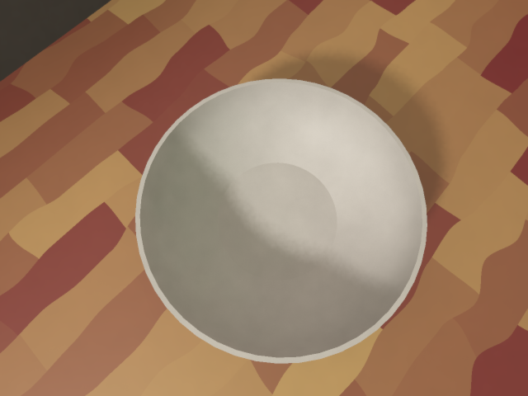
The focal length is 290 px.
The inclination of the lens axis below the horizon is 74°.
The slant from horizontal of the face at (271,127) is 42°.
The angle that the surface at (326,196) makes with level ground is 1°.
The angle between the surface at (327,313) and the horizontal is 45°.
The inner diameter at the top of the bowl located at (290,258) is 22.9 centimeters.
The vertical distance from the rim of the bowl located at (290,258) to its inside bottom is 6.7 centimeters.
